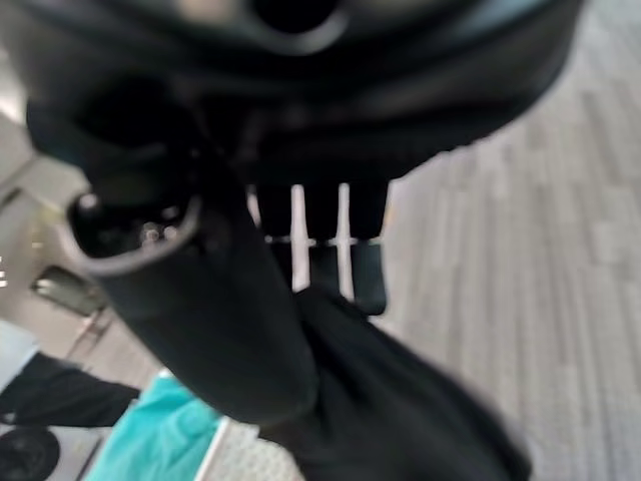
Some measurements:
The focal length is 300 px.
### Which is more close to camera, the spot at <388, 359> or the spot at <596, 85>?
the spot at <388, 359>

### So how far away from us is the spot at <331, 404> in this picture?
~3.2 inches

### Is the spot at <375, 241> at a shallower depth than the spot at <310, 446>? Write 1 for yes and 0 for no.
0

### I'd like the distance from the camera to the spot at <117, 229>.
~2.3 inches

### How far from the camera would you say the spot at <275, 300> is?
~2.7 inches

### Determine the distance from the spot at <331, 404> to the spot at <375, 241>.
~2.5 inches

